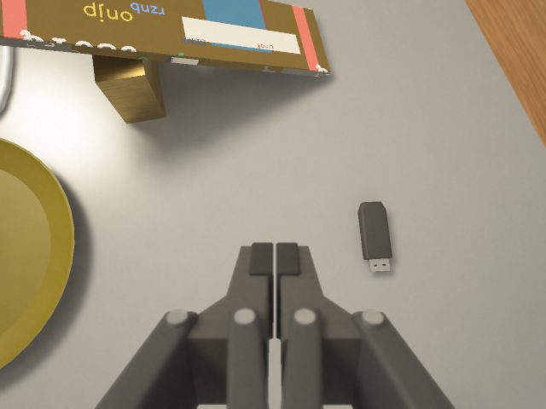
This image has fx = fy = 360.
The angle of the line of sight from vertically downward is 14 degrees.
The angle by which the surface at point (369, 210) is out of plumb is 85 degrees.
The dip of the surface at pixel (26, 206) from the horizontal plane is 0 degrees.
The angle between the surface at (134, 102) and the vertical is 0 degrees.
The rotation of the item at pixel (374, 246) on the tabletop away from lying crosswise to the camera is 87 degrees.
